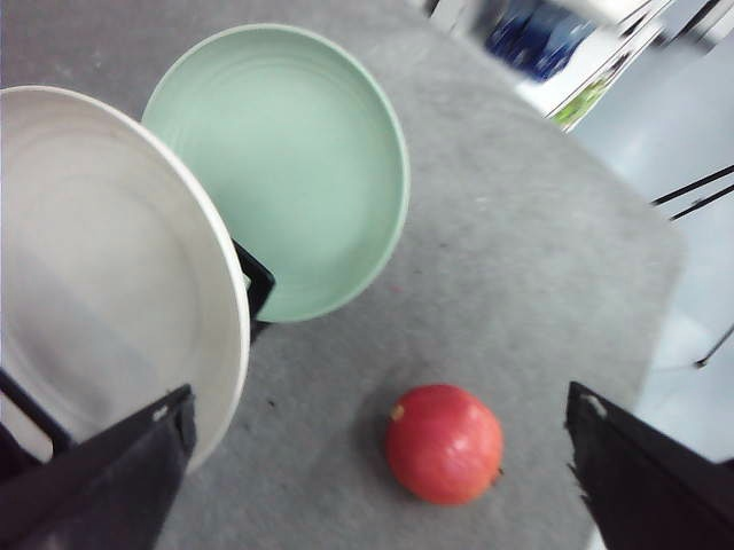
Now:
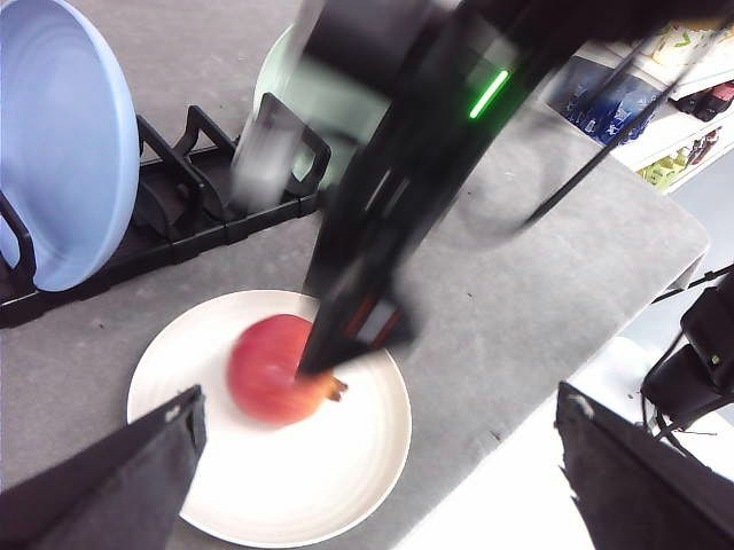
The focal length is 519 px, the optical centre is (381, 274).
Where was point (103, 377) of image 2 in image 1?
out of view
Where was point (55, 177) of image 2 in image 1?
out of view
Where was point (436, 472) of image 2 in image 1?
out of view
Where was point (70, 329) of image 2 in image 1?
out of view
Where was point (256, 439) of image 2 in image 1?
out of view
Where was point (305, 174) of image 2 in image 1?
hidden
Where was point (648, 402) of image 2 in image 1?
hidden
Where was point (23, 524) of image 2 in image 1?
on the gripper
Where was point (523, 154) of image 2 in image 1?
[491, 166]
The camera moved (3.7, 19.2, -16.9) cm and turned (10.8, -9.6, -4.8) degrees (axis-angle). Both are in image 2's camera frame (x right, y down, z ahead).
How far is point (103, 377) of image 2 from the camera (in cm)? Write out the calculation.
In image 1: out of view, so can't triangulate
Estimated depth ~ 38.0 cm
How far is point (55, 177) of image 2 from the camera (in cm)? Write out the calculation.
In image 1: out of view, so can't triangulate
Estimated depth ~ 39.9 cm
